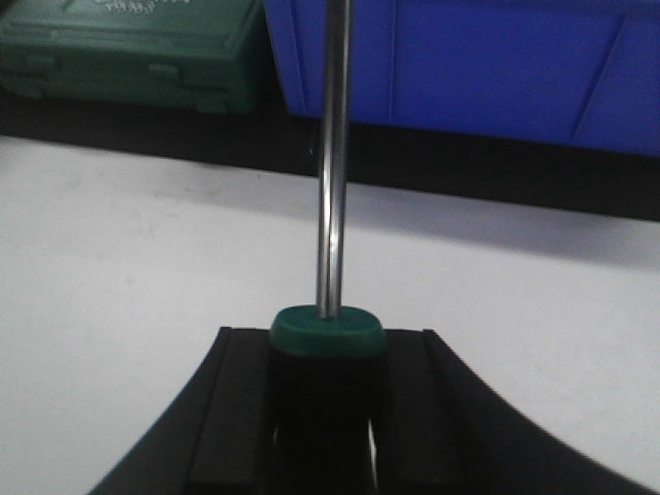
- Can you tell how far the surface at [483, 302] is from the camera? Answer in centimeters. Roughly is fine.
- approx. 49 centimeters
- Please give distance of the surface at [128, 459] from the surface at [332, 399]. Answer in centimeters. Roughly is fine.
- approx. 4 centimeters
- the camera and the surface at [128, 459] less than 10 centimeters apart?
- yes
